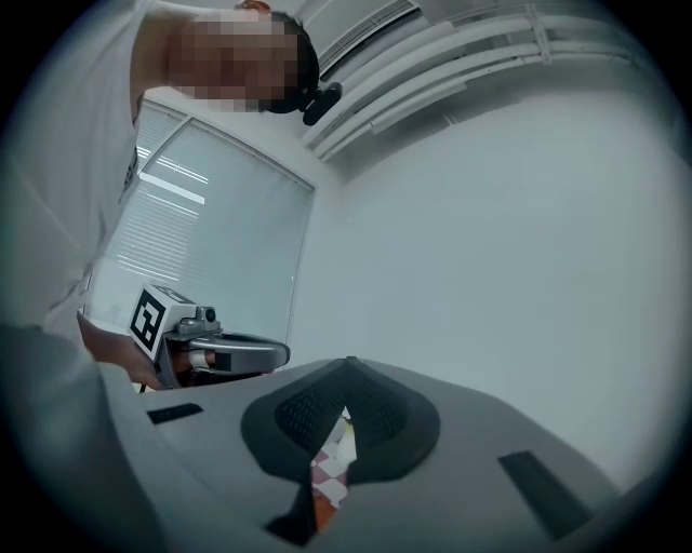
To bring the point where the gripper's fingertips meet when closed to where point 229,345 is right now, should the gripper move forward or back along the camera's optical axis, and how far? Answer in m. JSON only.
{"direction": "forward", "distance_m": 0.024}

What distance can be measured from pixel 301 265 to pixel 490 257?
3.471ft

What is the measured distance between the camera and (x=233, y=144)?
0.80m

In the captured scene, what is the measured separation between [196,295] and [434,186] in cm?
141.7

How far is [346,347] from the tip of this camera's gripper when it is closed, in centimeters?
89.5

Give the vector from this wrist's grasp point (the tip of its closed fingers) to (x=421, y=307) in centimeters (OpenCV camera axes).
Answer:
(33.9, 9.2, 58.4)

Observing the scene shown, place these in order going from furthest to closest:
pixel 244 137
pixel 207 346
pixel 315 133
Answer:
pixel 315 133
pixel 244 137
pixel 207 346

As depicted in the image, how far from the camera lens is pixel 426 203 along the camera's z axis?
0.80m

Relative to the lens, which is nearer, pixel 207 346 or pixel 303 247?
pixel 207 346

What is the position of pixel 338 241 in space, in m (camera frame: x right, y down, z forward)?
(-0.065, -0.265, 1.260)

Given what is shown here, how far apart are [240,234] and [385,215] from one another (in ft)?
2.95

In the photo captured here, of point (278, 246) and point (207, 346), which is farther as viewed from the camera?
point (278, 246)

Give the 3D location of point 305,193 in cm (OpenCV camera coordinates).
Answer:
(-32.5, -63.3, 117.2)

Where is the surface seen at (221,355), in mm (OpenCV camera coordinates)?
(-119, 77, 123)

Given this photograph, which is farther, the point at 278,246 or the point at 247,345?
the point at 278,246

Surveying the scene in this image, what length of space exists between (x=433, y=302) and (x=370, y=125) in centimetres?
128.4

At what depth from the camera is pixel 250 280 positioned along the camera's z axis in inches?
34.51

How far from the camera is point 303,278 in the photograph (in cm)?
110.3

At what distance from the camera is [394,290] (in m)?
0.81

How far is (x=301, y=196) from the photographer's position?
3.768ft

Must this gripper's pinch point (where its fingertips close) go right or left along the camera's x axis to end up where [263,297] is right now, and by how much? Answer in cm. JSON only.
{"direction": "left", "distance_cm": 50.1}

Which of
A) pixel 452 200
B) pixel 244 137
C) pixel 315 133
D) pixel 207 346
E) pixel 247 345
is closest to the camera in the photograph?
pixel 207 346

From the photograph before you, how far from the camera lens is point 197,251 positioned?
687 mm

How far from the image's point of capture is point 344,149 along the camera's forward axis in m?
1.69

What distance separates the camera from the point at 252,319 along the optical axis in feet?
2.83

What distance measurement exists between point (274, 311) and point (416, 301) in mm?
818

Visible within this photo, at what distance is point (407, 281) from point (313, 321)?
2.447ft
